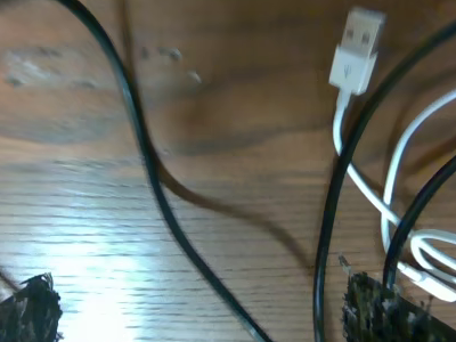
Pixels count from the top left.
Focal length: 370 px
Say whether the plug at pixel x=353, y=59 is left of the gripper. No.
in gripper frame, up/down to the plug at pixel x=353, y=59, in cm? 5.5 cm up.
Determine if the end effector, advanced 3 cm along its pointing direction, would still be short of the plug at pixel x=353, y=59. Yes.
